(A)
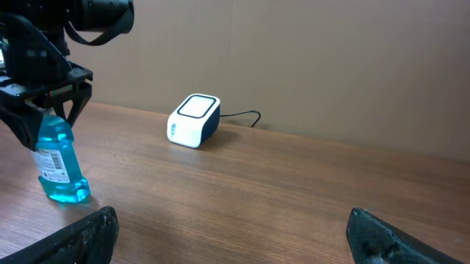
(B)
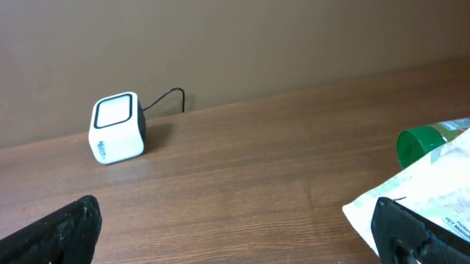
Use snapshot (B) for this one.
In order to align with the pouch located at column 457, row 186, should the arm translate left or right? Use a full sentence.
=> To bring the tool in line with the pouch located at column 457, row 186, nudge it right.
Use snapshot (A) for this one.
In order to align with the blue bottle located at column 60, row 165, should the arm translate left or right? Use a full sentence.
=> Measured against the claw, the blue bottle located at column 60, row 165 lies left.
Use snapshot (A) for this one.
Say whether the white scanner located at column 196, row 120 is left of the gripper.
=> Yes.
